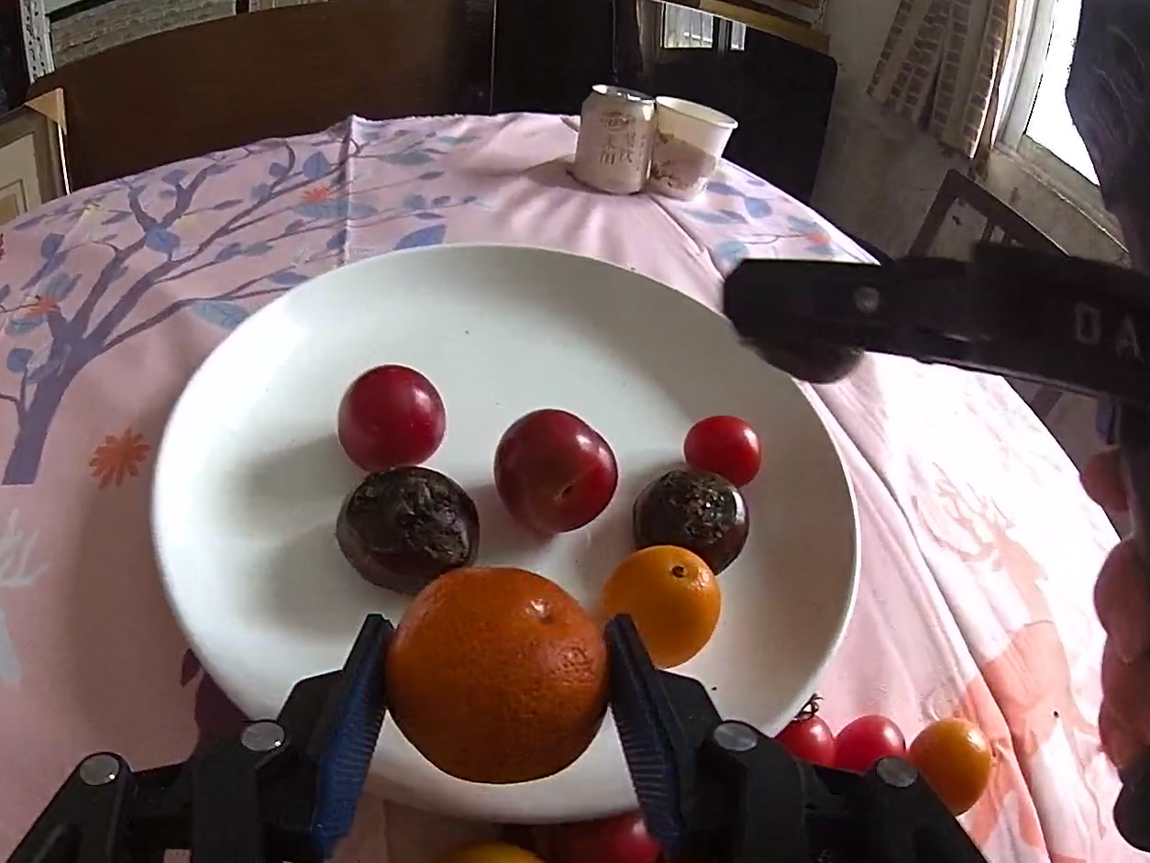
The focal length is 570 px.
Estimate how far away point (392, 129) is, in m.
0.497
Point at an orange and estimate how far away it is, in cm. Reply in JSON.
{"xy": [497, 663], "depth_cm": 9.4}
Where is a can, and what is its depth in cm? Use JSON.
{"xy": [614, 138], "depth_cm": 39.1}
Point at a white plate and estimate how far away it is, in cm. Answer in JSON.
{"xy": [513, 332], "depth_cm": 26.8}
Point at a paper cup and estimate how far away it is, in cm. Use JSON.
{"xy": [691, 133], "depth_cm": 38.5}
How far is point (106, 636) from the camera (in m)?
0.161
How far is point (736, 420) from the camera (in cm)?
20.6
